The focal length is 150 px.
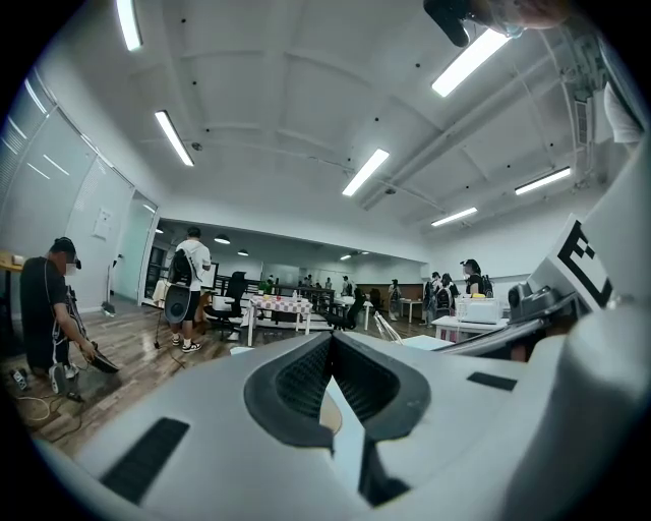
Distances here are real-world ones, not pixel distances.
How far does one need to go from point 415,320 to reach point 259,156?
638.4 centimetres

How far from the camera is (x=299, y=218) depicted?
3.518 meters

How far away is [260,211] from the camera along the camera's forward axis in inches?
127.94

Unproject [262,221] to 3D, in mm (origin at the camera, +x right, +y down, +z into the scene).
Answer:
(-1431, -821, 3232)

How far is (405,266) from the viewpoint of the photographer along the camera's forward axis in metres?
5.135

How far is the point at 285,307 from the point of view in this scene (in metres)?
2.167

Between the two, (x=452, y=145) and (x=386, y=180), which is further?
(x=386, y=180)

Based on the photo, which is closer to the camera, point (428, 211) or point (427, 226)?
point (428, 211)

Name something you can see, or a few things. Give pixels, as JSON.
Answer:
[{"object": "case", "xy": [329, 409]}]

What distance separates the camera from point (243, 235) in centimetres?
506.9

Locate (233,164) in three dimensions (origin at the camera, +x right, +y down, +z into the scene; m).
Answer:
(-2.175, -2.183, 2.919)

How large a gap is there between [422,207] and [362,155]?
2.276 m

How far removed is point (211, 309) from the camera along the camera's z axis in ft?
6.609

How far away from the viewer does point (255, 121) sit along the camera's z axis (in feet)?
6.478

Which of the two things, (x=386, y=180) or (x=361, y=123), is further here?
(x=386, y=180)

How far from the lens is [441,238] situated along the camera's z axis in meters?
4.285

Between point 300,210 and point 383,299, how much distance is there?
13.192 ft

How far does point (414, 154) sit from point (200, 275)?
3.836 m
